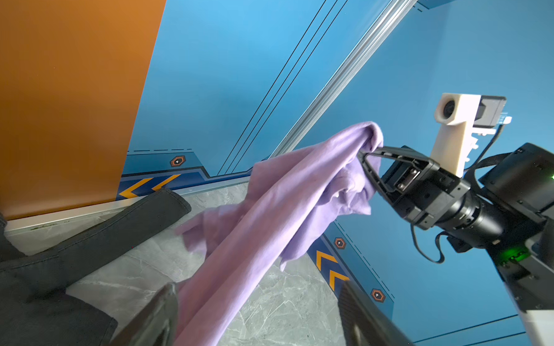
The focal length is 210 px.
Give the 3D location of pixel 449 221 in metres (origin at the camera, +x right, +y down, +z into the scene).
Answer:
(0.208, 0.055, 0.271)

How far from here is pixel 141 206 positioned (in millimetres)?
524

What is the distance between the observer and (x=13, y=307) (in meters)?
0.239

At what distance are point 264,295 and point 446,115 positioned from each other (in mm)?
575

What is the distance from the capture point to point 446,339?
0.659 m

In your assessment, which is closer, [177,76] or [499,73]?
[177,76]

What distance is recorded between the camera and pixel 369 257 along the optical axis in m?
0.767

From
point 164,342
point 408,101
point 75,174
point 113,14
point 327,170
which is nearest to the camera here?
point 164,342

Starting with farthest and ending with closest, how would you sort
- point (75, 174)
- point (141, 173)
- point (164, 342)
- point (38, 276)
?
point (141, 173) > point (75, 174) > point (38, 276) > point (164, 342)

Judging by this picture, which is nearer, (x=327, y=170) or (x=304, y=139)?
(x=327, y=170)

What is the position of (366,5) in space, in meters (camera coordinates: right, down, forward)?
(0.234, -0.412, 0.571)

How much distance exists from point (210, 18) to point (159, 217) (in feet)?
1.483

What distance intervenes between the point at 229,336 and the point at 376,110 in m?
0.734

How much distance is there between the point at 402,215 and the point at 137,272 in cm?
52.0

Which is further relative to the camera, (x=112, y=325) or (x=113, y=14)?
(x=112, y=325)

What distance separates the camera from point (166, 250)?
20.06 inches

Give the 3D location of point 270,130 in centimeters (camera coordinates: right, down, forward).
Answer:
(-2.6, -14.4, 76.2)

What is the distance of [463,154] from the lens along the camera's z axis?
0.815 ft

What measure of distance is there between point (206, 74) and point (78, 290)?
18.26 inches

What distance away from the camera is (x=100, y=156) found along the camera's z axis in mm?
406

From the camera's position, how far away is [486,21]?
0.547 metres

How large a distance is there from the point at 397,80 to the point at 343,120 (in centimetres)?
18.5

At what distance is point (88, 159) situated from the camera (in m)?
0.395
